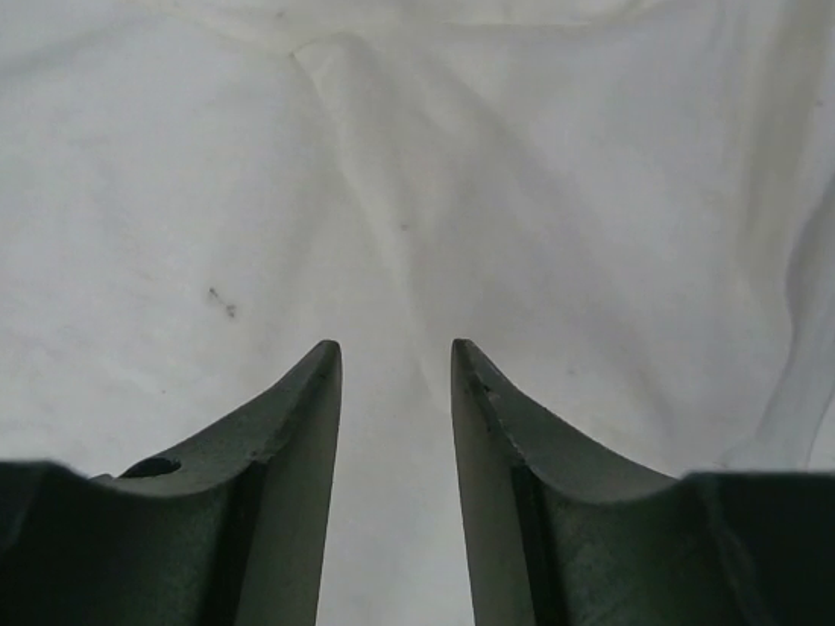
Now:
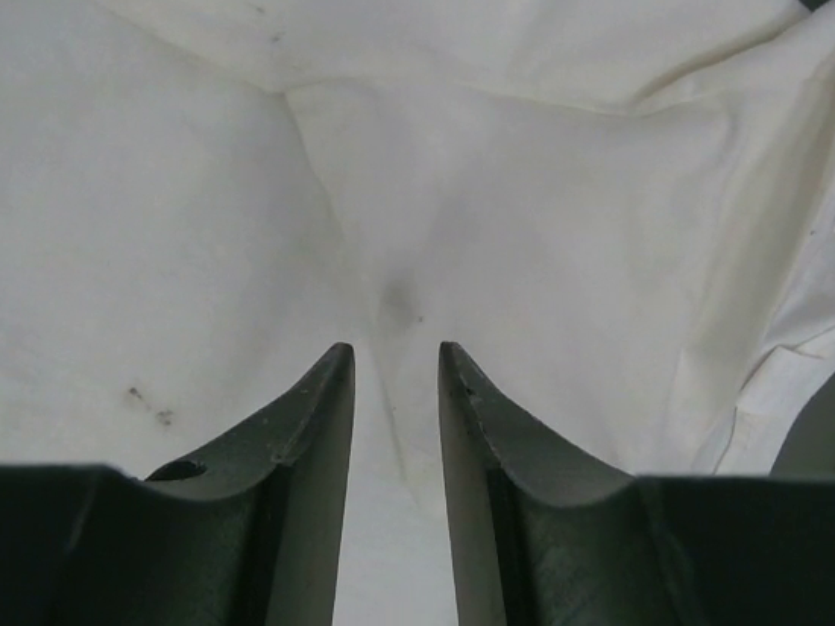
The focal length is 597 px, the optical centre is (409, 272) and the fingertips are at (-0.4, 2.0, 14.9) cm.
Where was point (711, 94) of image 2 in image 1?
out of view
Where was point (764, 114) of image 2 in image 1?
out of view
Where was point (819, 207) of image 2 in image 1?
[823, 71]
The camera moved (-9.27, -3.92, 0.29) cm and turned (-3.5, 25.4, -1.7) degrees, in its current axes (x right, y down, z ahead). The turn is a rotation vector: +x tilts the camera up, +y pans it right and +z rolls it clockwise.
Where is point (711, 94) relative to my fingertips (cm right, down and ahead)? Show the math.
In image 1: out of view, so can't triangulate
Depth ≈ 19.5 cm
Right of the camera ≈ 10.0 cm
Down from the camera ≈ -5.9 cm
From the fingertips = (right, down, depth) - fingertips = (10.0, -5.9, 19.5) - (-0.4, 2.0, 14.9) = (10.4, -7.9, 4.6) cm
Would the fingertips close on that exact spot? no
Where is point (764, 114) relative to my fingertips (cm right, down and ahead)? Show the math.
In image 1: out of view, so can't triangulate
Depth ≈ 19.3 cm
Right of the camera ≈ 11.6 cm
Down from the camera ≈ -5.2 cm
From the fingertips = (right, down, depth) - fingertips = (11.6, -5.2, 19.3) - (-0.4, 2.0, 14.9) = (12.0, -7.2, 4.4) cm
Would the fingertips close on that exact spot? no
